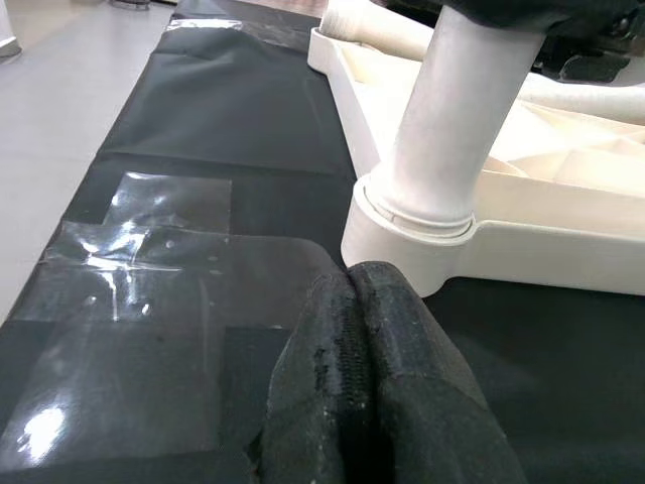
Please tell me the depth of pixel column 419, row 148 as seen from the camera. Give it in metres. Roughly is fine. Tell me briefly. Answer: The depth of pixel column 419, row 148 is 0.16 m.
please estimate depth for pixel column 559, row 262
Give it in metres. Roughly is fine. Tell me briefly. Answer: In camera coordinates, pixel column 559, row 262 has a depth of 0.21 m.
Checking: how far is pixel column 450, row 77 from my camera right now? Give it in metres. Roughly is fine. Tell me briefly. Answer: Pixel column 450, row 77 lies at roughly 0.15 m from the camera.
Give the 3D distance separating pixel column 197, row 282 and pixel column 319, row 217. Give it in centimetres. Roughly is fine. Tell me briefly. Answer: Pixel column 197, row 282 and pixel column 319, row 217 sit about 9 cm from each other.
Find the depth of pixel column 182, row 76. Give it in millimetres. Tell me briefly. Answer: From where the picture was taken, pixel column 182, row 76 is about 357 mm away.
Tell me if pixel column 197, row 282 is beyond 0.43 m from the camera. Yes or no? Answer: No.
